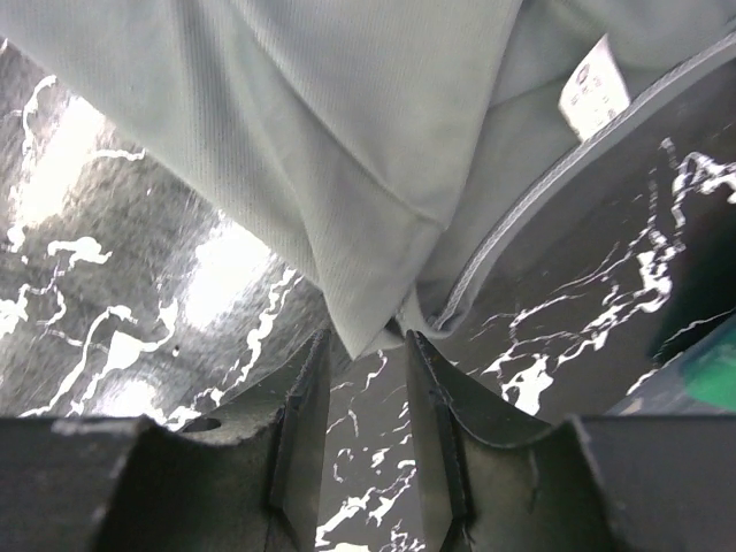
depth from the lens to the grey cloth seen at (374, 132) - 0.166 meters
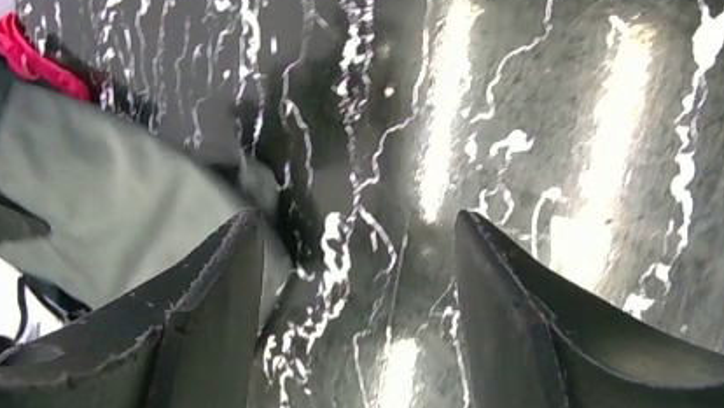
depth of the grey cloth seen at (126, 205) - 0.476 meters
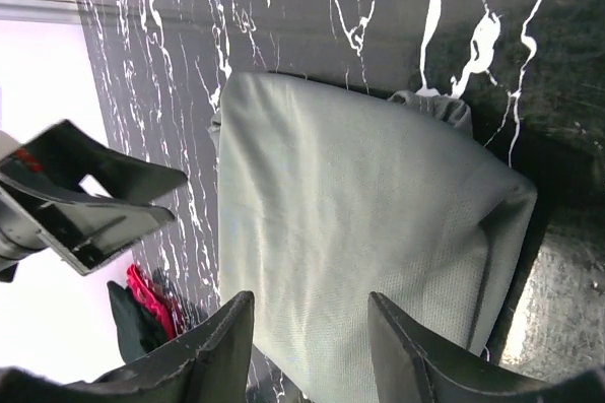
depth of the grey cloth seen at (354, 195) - 0.198 meters
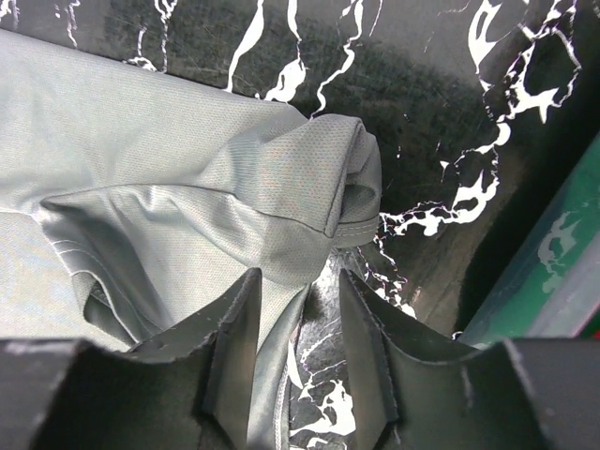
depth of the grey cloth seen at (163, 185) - 0.197 meters
